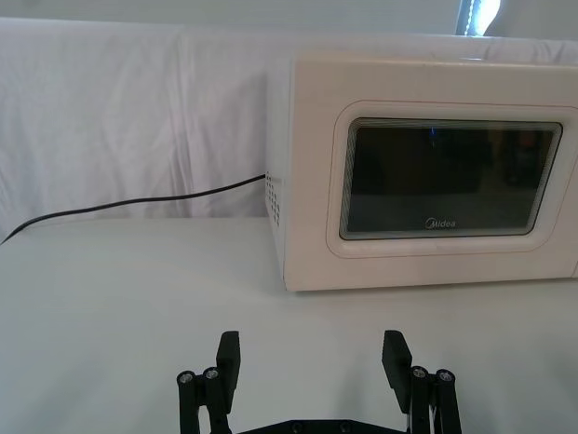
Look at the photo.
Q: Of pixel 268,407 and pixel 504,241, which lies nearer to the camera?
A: Pixel 268,407
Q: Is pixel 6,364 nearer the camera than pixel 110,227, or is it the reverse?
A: Pixel 6,364
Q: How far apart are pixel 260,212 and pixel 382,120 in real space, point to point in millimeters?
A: 396 millimeters
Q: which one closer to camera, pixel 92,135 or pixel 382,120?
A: Pixel 382,120
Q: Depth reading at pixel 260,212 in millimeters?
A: 697 millimeters
